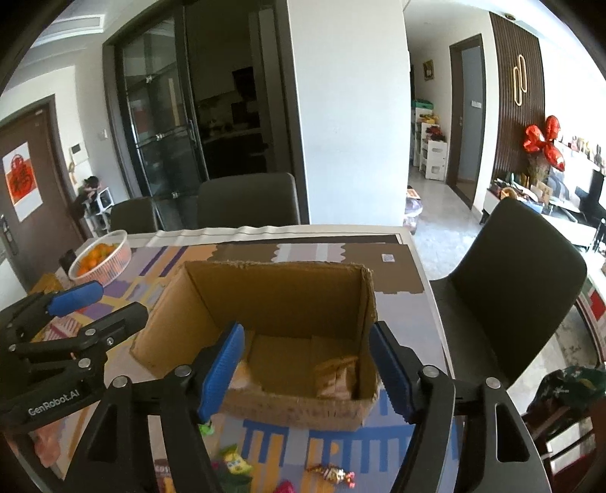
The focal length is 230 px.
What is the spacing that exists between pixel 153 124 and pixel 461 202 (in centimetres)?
328.3

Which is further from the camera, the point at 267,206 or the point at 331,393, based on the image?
the point at 267,206

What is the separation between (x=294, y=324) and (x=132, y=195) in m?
2.050

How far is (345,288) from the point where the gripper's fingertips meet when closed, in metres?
0.142

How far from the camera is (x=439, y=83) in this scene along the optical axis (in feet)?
7.557

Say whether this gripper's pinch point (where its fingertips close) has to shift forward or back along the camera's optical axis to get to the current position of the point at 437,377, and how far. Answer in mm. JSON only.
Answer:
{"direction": "back", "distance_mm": 60}

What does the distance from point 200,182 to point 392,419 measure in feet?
5.791

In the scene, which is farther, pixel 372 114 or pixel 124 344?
pixel 372 114

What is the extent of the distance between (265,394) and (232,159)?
11.891 ft

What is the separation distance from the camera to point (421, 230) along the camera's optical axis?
1909mm

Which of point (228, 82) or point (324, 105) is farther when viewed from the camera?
point (228, 82)

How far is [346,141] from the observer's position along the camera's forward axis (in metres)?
1.132

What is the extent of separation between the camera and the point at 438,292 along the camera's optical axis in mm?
686

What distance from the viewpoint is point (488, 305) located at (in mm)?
513

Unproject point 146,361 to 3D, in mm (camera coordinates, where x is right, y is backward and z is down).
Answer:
(-152, -168, 95)

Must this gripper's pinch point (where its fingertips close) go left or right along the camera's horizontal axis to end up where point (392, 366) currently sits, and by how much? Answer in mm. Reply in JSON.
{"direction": "right", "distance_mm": 34}

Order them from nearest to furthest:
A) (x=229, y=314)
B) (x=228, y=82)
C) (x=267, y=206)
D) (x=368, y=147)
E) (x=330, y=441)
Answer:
(x=330, y=441) → (x=229, y=314) → (x=267, y=206) → (x=368, y=147) → (x=228, y=82)

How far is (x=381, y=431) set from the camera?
222 millimetres

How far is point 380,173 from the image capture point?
3.987 ft

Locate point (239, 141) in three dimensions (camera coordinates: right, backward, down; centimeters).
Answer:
(-98.3, -300.7, -175.4)

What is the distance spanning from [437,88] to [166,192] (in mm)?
3860

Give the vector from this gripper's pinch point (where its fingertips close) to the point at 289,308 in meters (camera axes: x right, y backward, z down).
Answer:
(-0.024, -0.170, 0.025)

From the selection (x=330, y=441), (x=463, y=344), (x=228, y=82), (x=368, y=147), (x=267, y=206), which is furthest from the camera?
(x=228, y=82)

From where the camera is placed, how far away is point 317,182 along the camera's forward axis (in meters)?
1.309

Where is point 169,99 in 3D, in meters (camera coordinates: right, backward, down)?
(-0.976, -1.146, -1.142)

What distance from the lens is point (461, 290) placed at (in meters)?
0.642

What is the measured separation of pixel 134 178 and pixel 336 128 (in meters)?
1.704
